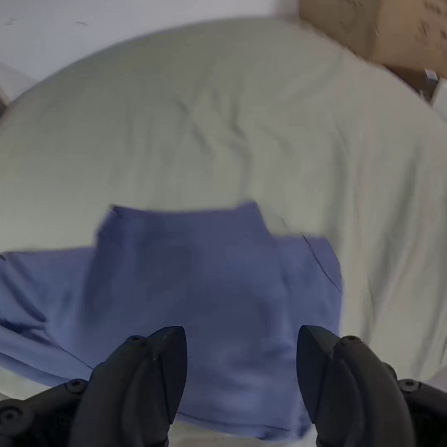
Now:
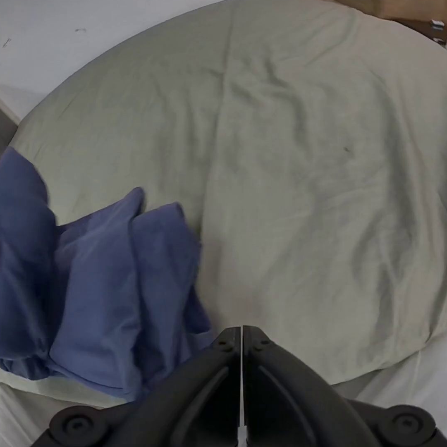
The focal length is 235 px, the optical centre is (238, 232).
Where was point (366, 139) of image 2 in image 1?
[306, 208]
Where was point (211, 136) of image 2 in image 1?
[159, 180]
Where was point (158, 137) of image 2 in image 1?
[113, 168]
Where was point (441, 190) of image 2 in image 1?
[371, 271]
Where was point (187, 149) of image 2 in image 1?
[134, 190]
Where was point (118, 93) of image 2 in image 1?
[93, 105]
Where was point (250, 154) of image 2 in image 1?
[188, 208]
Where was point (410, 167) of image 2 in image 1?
[344, 245]
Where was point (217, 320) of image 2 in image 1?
hidden
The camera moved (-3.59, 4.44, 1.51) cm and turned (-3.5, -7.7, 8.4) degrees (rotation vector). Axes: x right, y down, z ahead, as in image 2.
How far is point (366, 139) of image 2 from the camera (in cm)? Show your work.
Same point in image 1: (306, 208)
Lens distortion: too large to triangulate
Depth ≈ 20.4 cm
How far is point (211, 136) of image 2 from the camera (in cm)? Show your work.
Same point in image 1: (159, 180)
Lens distortion: too large to triangulate
Depth ≈ 25.3 cm
